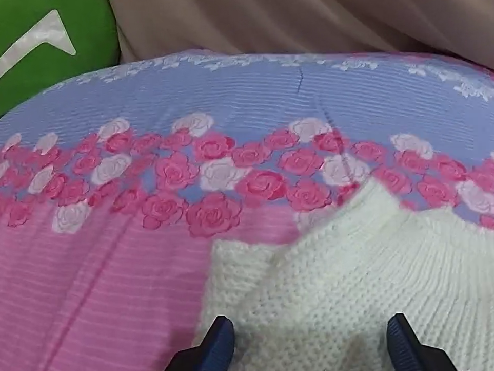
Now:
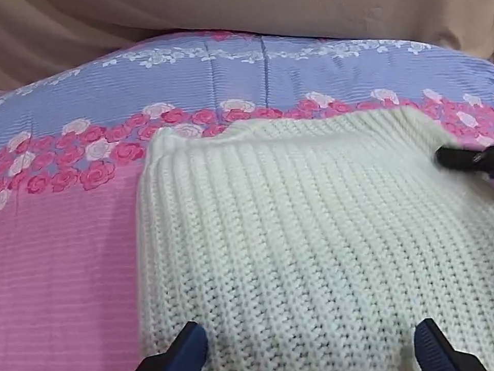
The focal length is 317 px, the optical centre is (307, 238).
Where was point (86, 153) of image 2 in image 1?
[460, 197]
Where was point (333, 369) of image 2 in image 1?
out of view
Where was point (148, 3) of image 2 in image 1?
[440, 15]
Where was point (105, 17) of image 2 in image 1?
[379, 10]
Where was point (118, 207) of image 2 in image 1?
out of view
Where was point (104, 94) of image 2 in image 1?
[430, 113]
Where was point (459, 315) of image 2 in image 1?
out of view
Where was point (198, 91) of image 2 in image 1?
out of view
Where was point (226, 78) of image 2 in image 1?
out of view
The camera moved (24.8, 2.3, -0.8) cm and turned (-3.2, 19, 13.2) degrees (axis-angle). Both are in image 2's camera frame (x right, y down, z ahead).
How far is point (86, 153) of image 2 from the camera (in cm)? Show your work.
Same point in image 1: (460, 197)
Lens distortion: too large to triangulate
Depth ≈ 25.1 cm
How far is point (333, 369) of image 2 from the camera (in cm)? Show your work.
Same point in image 1: out of view, so can't triangulate
Depth ≈ 11.3 cm
